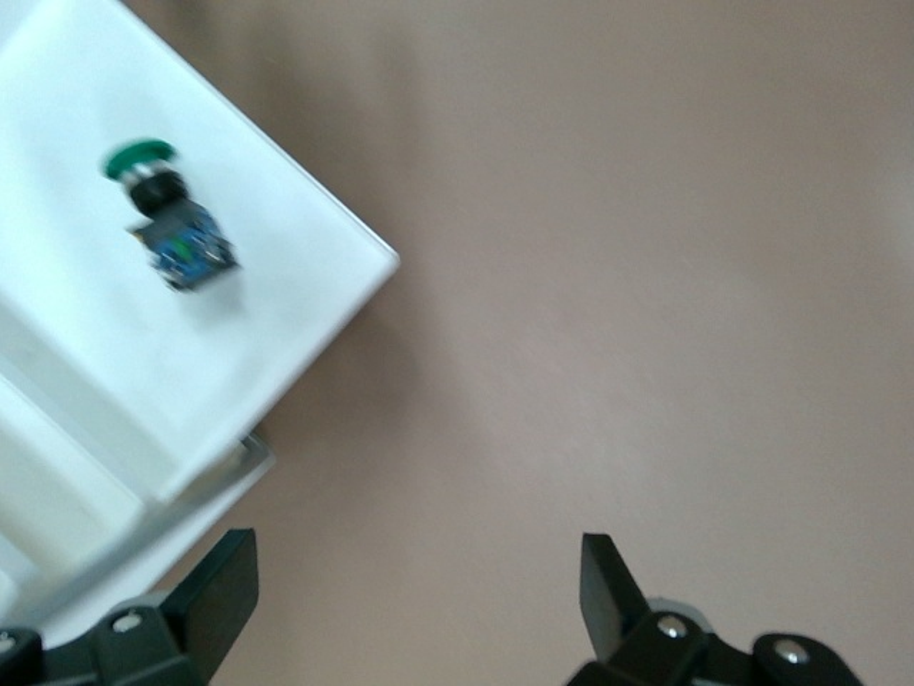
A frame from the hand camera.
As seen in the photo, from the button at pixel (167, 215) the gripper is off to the right.
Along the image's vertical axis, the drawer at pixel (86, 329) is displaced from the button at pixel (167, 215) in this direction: down.
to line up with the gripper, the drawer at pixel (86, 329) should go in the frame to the right.
